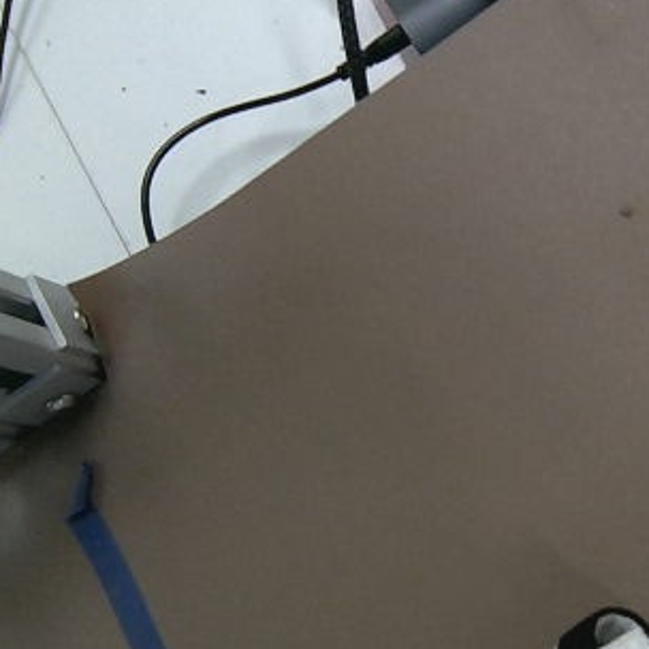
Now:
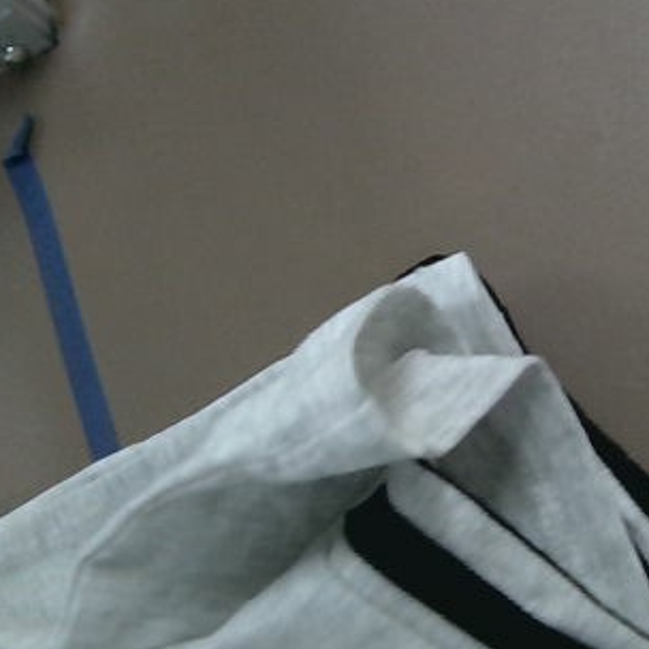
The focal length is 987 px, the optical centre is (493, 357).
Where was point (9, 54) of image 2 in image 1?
[58, 404]
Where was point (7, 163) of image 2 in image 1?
[70, 519]
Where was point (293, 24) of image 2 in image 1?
[364, 332]
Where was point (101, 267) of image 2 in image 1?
[196, 626]
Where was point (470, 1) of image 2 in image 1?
[555, 290]
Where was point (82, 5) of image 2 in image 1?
[125, 334]
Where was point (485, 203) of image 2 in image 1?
[615, 514]
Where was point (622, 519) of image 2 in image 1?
out of view
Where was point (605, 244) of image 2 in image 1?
out of view
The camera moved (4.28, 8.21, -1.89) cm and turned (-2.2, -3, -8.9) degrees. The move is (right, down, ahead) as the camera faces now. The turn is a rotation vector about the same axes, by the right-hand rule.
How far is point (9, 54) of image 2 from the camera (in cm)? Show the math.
Match in image 1: (58, 404)
Lens distortion: small
Without the rotation = (58, 404) rotated by (2.2, 3, 8.9) degrees = (119, 303)
Parallax in y = 303 - 54 = 249 px
Pixels from centre = 303 - 357 = -54 px
Depth = (focal length * move down - pixels from centre * move ahead) / parallax = (987 * 8.21 - (-54) * (-1.89)) / 249 = (8103.27 - 102.06) / 249 = 8001.21 / 249 = 32.1 cm
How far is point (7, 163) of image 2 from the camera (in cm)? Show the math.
Match in image 1: (70, 519)
Lens distortion: small
Without the rotation = (70, 519) rotated by (2.2, 3, 8.9) degrees = (115, 416)
Parallax in y = 416 - 163 = 253 px
Pixels from centre = 416 - 357 = 59 px
Depth = (focal length * move down - pixels from centre * move ahead) / parallax = (987 * 8.21 - 59 * (-1.89)) / 253 = (8103.27 - (-111.51)) / 253 = 8214.78 / 253 = 32.5 cm
